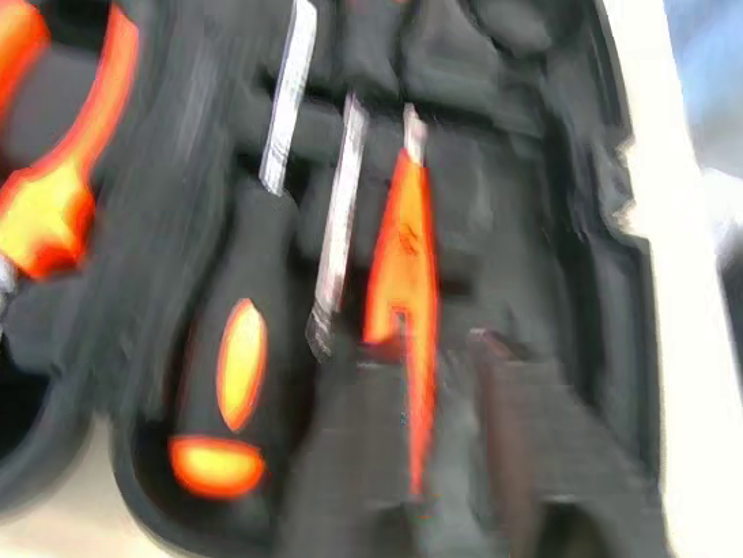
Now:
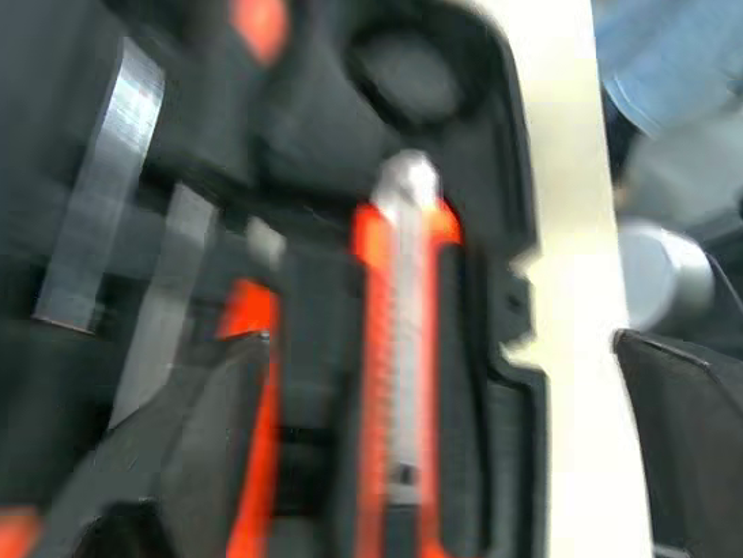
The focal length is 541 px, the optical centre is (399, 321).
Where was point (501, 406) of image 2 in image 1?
[613, 263]
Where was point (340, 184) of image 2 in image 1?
[465, 96]
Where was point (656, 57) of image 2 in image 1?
[706, 35]
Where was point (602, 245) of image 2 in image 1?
[681, 159]
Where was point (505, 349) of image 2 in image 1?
[615, 217]
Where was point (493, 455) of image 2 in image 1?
[609, 300]
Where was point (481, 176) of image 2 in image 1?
[580, 89]
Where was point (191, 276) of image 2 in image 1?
[361, 158]
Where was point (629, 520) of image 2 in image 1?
[721, 379]
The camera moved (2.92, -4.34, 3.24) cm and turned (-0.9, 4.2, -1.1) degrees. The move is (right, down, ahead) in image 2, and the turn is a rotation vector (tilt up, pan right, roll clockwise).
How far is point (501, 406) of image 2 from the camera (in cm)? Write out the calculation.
Same point in image 1: (613, 263)
Lens distortion: small
Without the rotation = (613, 263) rotated by (0.9, -4.2, 1.1) degrees = (570, 260)
Parallax in y = 260 - 406 = -146 px
Pixels from centre = 260 - 321 = -61 px
Depth = (focal length * move down - pixels from centre * move ahead) / parallax = (541 * (-4.34) - (-61) * 3.24) / (-146) = (-2347.94 - (-197.64)) / (-146) = -2150.3 / (-146) = 14.7 cm
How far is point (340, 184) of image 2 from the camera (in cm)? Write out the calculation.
Same point in image 1: (465, 96)
Lens distortion: small
Without the rotation = (465, 96) rotated by (0.9, -4.2, 1.1) degrees = (430, 88)
Parallax in y = 88 - 184 = -96 px
Pixels from centre = 88 - 321 = -233 px
Depth = (focal length * move down - pixels from centre * move ahead) / parallax = (541 * (-4.34) - (-233) * 3.24) / (-96) = (-2347.94 - (-754.92)) / (-96) = -1593.02 / (-96) = 16.6 cm
